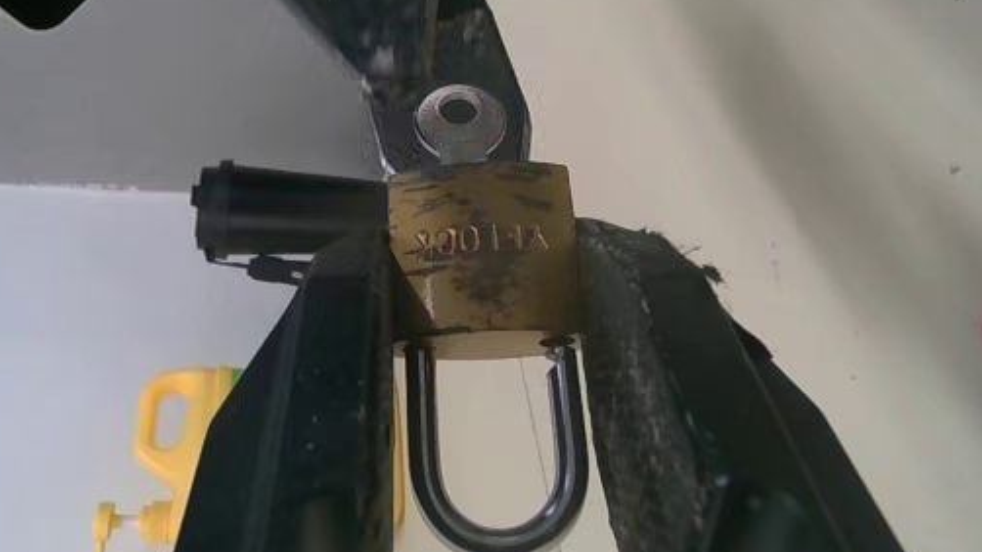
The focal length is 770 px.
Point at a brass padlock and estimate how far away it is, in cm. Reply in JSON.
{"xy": [478, 261], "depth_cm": 9.2}
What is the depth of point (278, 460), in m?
0.061
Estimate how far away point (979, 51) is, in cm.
13.5
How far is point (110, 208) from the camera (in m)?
0.914
